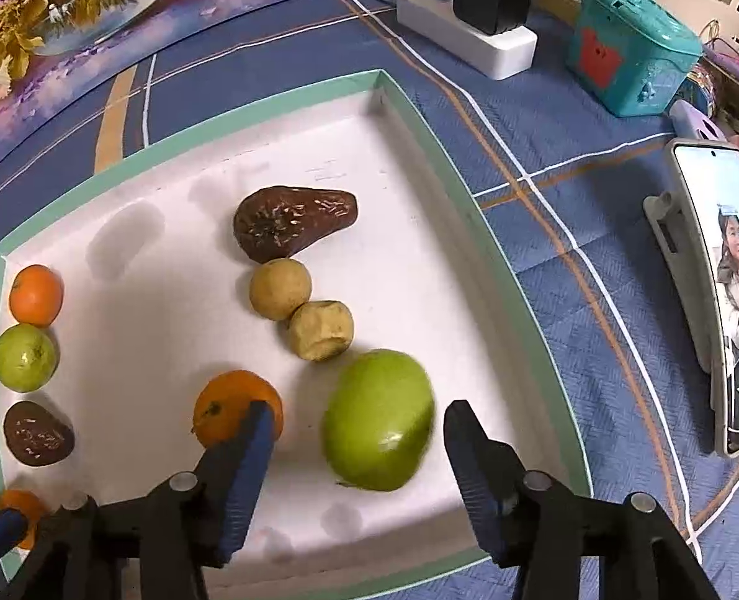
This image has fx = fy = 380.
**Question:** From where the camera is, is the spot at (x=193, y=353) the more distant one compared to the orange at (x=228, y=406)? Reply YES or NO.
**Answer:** YES

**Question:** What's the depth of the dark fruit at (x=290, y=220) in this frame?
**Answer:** I'd say 15.2 centimeters.

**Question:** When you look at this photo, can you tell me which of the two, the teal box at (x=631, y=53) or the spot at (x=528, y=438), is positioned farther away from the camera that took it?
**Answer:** That's the teal box at (x=631, y=53).

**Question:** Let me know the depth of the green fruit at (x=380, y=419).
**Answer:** I'd say 11.2 centimeters.

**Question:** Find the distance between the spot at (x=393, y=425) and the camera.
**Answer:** Around 11.2 centimeters.

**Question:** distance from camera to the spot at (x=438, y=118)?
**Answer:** Its depth is about 20.1 centimeters.

